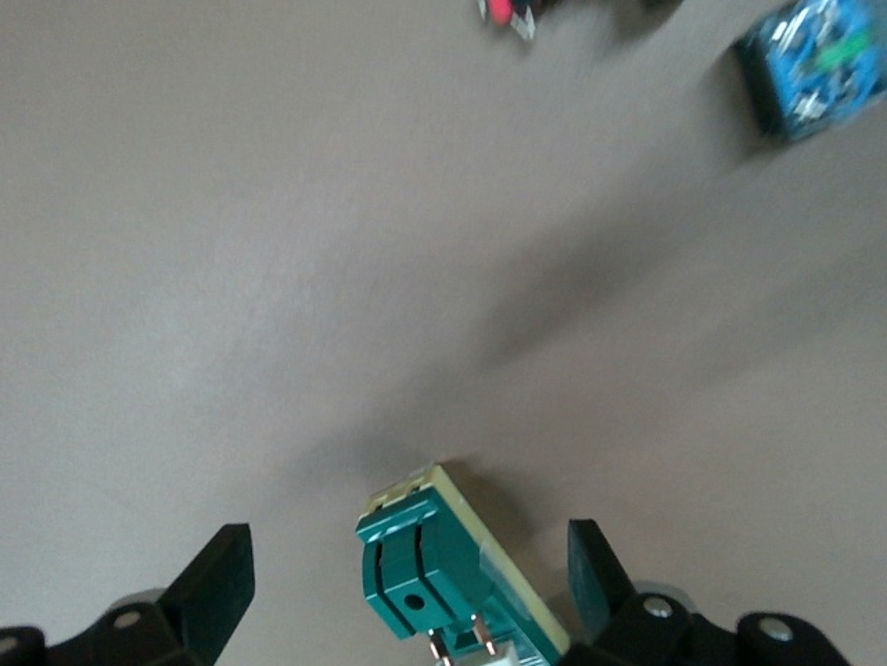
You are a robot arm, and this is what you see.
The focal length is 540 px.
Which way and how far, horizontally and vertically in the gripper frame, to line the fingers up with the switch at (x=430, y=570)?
right: 0.5 cm, down: 4.0 cm

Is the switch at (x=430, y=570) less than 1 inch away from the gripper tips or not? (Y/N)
N

